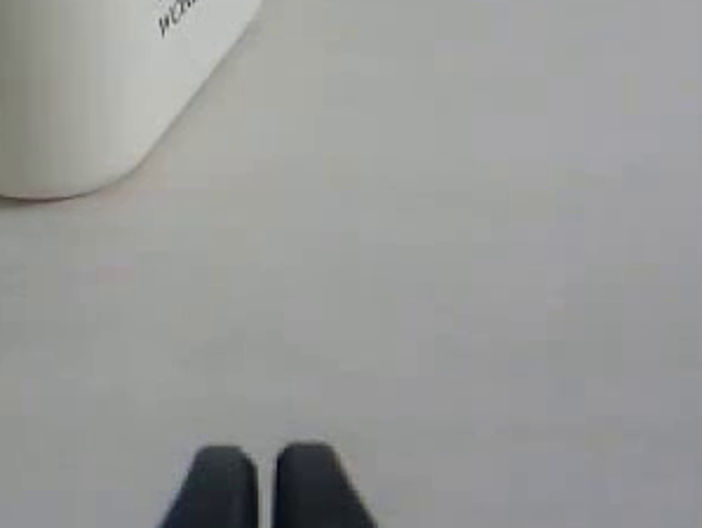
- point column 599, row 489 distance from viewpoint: 0.354 m
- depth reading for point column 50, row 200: 0.463 m
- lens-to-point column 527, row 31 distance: 0.595 m
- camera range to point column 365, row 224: 0.458 m
